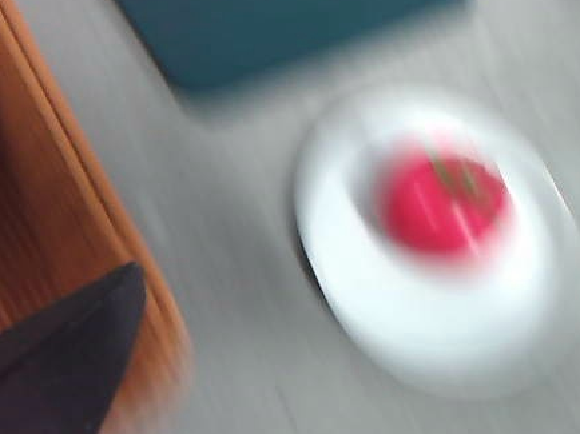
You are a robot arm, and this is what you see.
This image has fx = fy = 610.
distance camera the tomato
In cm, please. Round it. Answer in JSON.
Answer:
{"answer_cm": 36}
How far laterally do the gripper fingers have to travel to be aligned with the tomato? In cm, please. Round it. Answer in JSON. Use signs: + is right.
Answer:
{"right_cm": 4}
